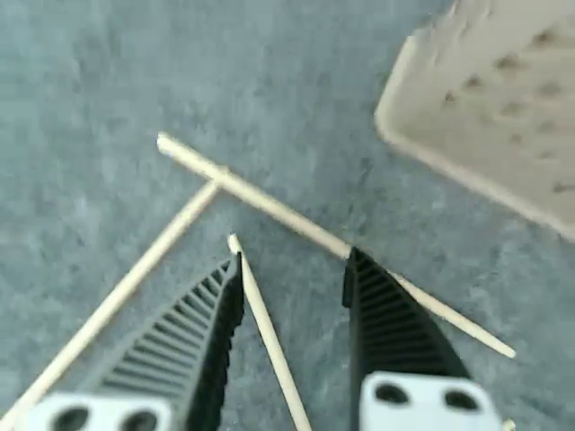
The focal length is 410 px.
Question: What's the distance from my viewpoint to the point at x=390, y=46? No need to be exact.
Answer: Looks like 0.17 m.

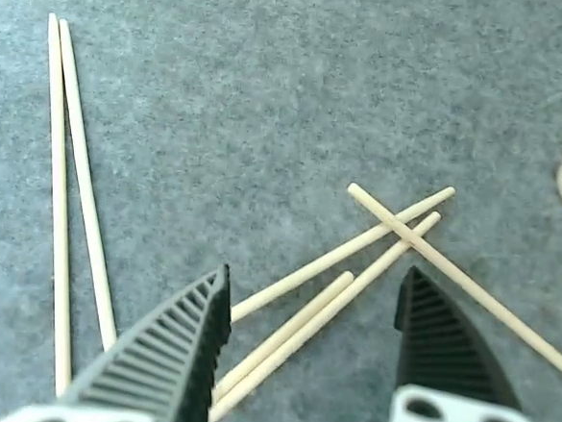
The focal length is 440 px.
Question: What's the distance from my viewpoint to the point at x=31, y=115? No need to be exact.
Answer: Looks like 0.18 m.

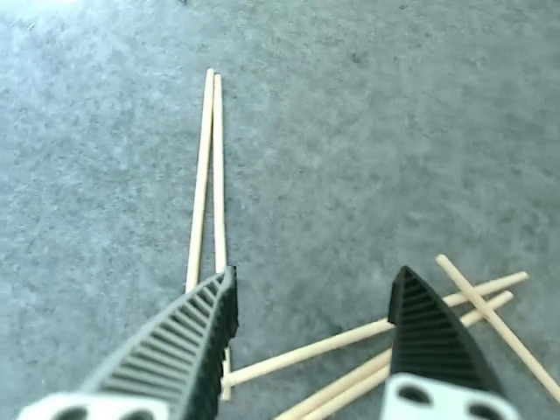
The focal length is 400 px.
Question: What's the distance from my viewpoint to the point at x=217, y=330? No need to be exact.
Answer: Looks like 0.10 m.

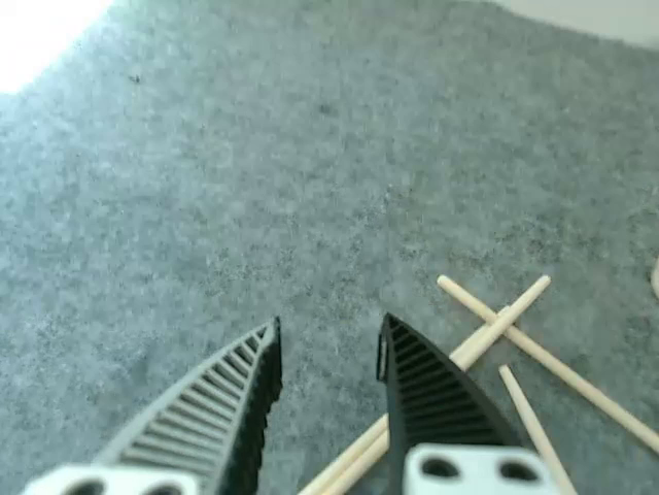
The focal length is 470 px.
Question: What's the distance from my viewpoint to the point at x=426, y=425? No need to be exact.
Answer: Looks like 0.09 m.

